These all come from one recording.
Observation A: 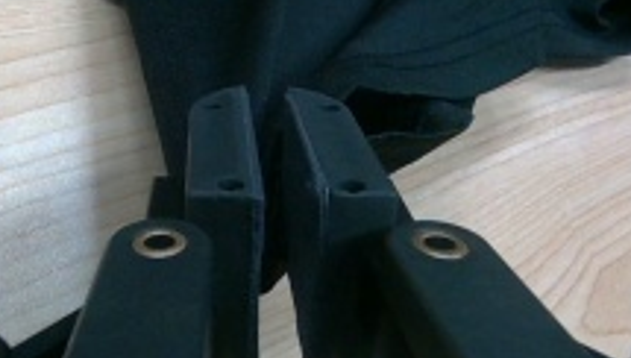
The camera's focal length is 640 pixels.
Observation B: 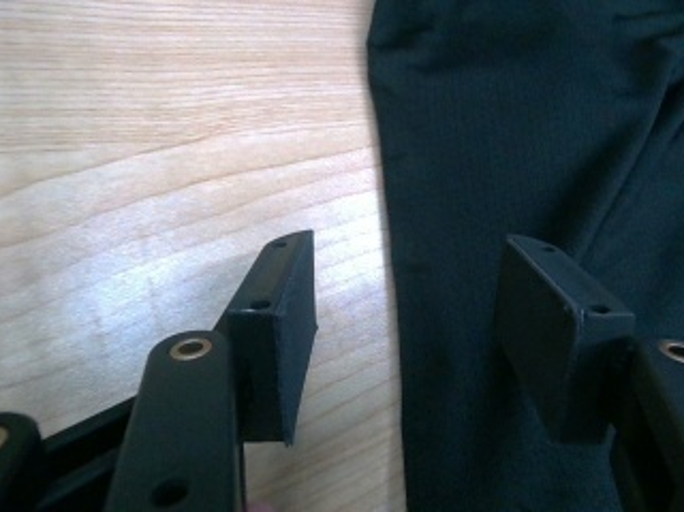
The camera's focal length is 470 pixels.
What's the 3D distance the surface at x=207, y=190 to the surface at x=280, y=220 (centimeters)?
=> 2.0
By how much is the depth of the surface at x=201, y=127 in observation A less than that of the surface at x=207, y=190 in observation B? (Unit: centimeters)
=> 2.8
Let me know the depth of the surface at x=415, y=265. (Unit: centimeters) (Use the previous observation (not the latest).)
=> 7.3
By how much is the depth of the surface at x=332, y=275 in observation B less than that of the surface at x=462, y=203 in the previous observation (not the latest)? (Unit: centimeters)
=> 7.7
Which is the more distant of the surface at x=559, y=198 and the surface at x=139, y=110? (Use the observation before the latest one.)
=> surface at x=559, y=198
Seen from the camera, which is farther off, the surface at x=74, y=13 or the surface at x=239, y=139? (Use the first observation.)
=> surface at x=74, y=13
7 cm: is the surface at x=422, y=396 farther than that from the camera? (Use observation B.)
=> yes
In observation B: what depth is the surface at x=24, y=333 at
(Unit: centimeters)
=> 9.6
